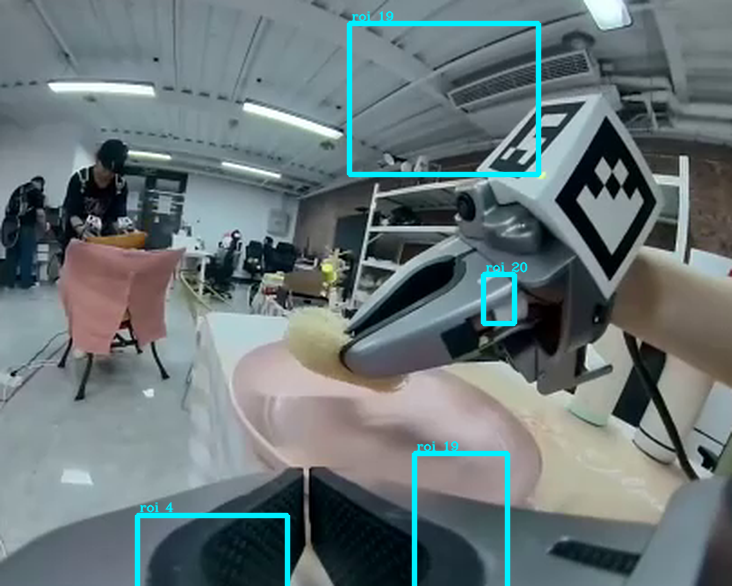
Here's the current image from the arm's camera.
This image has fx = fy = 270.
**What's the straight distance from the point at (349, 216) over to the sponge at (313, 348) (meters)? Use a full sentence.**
The Euclidean distance from the point at (349, 216) to the sponge at (313, 348) measures 4.41m.

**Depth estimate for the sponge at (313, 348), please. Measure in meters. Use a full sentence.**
The distance between the lens and the sponge at (313, 348) is 0.17m.

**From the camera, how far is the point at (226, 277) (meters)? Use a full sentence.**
As far as I can tell, the point at (226, 277) is 4.46m from the camera.

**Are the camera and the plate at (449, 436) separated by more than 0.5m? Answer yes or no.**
no

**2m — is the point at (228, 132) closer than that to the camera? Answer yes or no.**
no

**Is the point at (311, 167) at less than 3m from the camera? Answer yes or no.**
no

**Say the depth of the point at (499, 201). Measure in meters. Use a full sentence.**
Looking through the camera, the point at (499, 201) is about 0.16m away.

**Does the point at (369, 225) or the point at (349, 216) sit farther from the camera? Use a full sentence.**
In terms of distance to the camera, between the point at (369, 225) and the point at (349, 216) the larger belongs to the point at (349, 216).

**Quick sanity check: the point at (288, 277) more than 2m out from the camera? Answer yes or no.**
no

